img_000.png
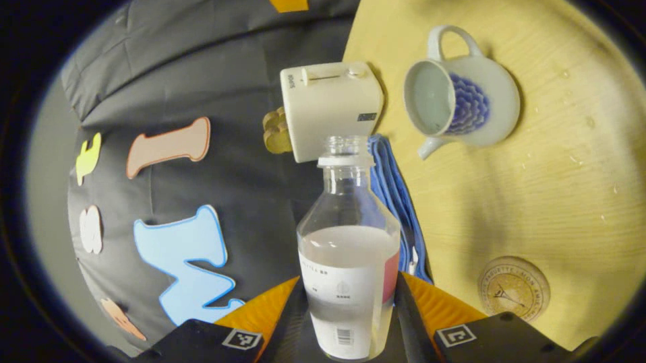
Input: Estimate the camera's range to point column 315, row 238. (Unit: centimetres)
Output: 10.7 cm.
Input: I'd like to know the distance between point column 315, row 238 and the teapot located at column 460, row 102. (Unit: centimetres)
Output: 12.3 cm.
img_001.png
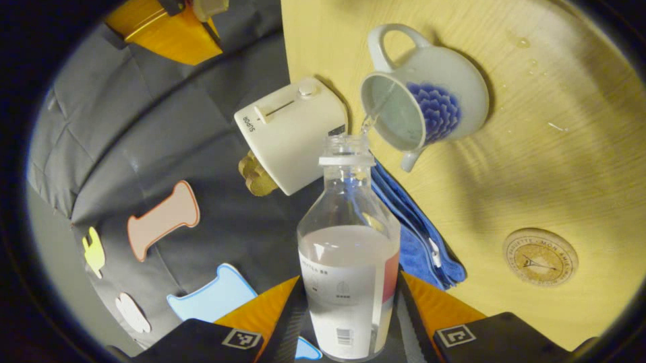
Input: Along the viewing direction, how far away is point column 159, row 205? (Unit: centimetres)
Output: 44.2 cm.
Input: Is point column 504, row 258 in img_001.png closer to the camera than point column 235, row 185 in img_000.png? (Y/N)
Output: Y.
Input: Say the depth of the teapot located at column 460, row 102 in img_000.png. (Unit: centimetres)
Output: 10.2 cm.
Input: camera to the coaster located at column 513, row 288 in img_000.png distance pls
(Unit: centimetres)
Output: 11.5 cm.
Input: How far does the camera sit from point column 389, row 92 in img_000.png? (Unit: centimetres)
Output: 31.4 cm.
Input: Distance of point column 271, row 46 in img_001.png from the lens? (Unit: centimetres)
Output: 45.8 cm.
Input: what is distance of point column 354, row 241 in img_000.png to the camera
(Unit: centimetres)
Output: 10.0 cm.
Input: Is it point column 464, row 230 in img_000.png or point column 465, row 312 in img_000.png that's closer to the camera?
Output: Point column 465, row 312 in img_000.png.
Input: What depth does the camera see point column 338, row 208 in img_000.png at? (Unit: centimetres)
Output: 11.0 cm.
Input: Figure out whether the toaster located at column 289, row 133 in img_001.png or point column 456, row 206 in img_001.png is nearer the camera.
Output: Point column 456, row 206 in img_001.png.
